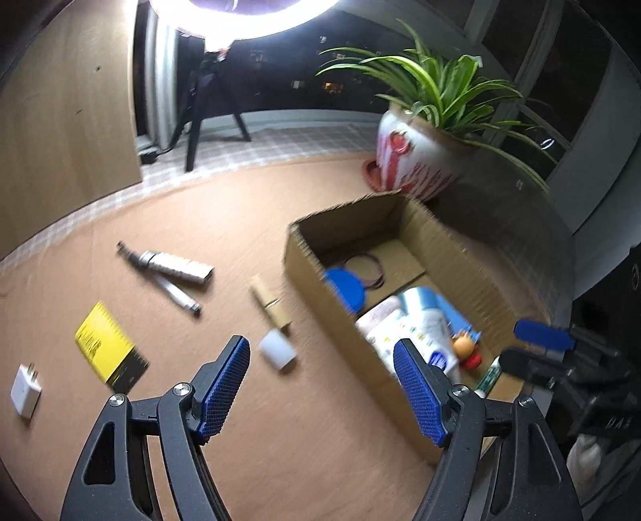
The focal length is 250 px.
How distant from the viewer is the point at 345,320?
18.1 centimetres

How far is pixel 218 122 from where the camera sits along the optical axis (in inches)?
16.23

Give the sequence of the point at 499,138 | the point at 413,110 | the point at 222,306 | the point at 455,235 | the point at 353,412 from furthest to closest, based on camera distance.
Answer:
the point at 499,138 → the point at 455,235 → the point at 413,110 → the point at 222,306 → the point at 353,412

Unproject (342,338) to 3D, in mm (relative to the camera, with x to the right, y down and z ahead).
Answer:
(17, 54, 202)

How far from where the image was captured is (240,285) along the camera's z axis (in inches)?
9.33

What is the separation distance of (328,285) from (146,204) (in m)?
0.281

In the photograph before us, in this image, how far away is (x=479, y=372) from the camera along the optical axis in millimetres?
227

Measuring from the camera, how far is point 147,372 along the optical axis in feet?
0.537

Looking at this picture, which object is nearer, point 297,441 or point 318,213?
point 297,441

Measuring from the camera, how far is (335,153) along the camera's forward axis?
17.54 inches

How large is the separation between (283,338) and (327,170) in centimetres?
30.1

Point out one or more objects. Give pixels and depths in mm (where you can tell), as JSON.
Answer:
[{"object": "potted plant", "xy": [416, 160], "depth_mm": 294}, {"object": "yellow ruler", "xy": [106, 348]}, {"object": "open cardboard box", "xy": [308, 264], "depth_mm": 197}, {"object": "white cap", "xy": [278, 350], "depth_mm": 198}, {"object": "white charger", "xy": [25, 391]}, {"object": "wooden clip", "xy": [270, 301], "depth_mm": 222}]

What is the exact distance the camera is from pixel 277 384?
0.192 metres

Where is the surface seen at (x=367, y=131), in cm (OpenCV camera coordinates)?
(12.1, -37.7, 57.1)

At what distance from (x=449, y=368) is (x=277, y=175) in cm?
33.9

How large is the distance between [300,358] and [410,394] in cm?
13.6

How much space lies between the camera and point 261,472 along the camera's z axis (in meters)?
0.143

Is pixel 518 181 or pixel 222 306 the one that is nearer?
pixel 222 306
